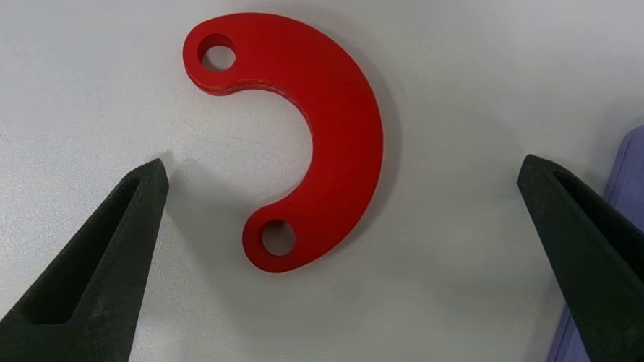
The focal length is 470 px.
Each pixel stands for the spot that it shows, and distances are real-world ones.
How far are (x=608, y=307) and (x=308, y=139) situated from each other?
0.261ft

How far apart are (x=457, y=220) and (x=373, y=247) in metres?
0.024

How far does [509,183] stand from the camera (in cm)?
13.0

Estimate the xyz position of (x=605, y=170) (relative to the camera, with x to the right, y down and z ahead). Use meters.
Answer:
(0.078, -0.003, 0.130)

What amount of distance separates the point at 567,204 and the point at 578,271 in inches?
0.55

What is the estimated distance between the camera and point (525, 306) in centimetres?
12.8

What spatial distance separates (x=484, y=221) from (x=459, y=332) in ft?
0.103

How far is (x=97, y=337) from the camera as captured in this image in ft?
0.253

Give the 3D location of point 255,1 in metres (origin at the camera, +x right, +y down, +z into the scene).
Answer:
(-0.019, -0.050, 0.132)

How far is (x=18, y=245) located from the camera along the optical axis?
128 millimetres

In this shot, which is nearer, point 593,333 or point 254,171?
point 593,333

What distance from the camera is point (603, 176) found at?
0.427ft

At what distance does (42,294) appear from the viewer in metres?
0.078

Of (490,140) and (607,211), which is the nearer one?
(607,211)

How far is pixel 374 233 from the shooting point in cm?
12.9

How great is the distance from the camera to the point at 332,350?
5.01 inches

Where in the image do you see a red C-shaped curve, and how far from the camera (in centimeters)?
(316, 139), 12.3 centimeters
